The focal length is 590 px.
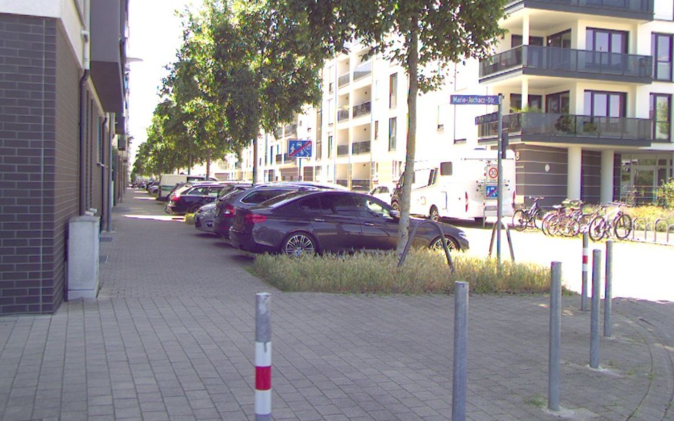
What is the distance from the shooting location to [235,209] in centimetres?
1105

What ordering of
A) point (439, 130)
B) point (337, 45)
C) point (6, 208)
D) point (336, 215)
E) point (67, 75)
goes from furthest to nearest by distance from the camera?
point (439, 130), point (336, 215), point (337, 45), point (67, 75), point (6, 208)

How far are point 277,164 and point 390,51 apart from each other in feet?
200

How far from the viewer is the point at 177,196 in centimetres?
2247

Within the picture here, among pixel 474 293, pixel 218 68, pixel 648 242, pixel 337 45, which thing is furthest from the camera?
pixel 218 68

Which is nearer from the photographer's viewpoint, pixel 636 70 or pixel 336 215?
pixel 336 215

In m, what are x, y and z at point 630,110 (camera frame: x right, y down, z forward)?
(13.95, -4.64, 29.76)

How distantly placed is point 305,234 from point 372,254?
1804mm

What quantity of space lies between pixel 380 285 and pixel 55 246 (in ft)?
14.2

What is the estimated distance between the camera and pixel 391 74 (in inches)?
1644

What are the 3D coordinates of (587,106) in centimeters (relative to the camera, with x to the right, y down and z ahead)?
(1184, -478, 2940)

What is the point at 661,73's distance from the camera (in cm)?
3032

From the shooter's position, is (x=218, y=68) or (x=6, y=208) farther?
(x=218, y=68)

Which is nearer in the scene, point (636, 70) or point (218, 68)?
point (218, 68)

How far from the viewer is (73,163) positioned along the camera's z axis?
8624 mm

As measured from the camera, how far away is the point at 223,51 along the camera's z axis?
20.3 metres

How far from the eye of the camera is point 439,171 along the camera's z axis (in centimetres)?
2384

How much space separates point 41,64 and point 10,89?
40 cm

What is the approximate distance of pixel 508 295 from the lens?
840 centimetres

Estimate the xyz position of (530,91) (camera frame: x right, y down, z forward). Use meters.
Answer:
(9.73, -5.82, 31.01)

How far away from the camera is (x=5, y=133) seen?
18.8 ft

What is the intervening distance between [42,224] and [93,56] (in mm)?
4037

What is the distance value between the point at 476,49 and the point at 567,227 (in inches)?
414
